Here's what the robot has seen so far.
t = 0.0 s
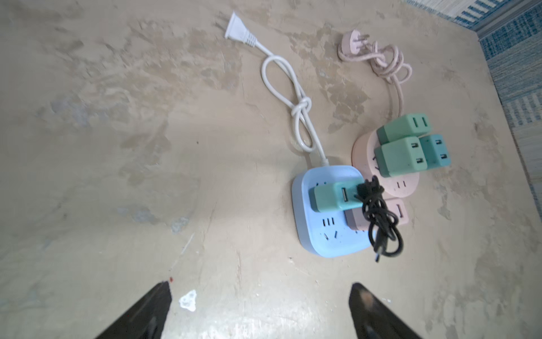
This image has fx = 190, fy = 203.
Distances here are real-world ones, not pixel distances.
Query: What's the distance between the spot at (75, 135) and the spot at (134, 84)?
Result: 7.8 cm
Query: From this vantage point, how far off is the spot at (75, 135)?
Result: 19.2 cm
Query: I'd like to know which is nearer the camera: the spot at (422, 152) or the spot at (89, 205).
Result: The spot at (89, 205)
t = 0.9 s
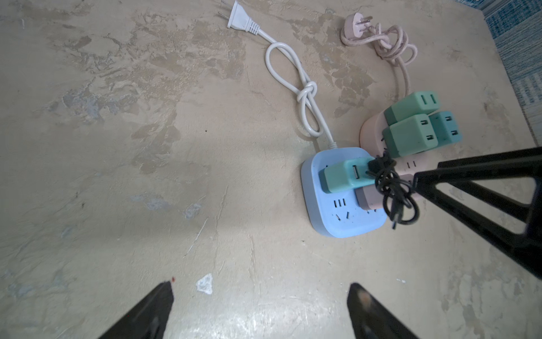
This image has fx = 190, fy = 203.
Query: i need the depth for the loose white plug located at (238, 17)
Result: 26.2 cm
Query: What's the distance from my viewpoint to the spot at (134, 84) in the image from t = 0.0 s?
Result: 22.1 cm
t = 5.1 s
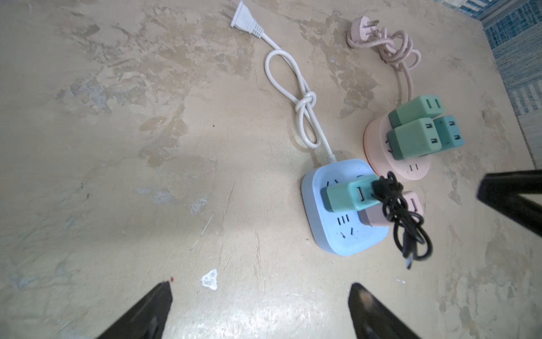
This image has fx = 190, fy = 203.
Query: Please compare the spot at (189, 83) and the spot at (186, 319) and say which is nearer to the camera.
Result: The spot at (186, 319)
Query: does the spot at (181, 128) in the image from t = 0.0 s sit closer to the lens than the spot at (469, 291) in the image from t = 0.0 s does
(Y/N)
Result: Y
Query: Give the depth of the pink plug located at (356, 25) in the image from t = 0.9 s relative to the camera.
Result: 30.9 cm
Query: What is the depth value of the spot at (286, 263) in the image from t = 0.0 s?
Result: 22.6 cm
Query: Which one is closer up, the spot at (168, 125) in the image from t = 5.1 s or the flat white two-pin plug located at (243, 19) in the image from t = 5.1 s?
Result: The spot at (168, 125) in the image from t = 5.1 s
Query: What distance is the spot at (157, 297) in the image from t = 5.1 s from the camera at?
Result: 7.9 cm
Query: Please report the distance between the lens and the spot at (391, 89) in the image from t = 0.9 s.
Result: 34.1 cm
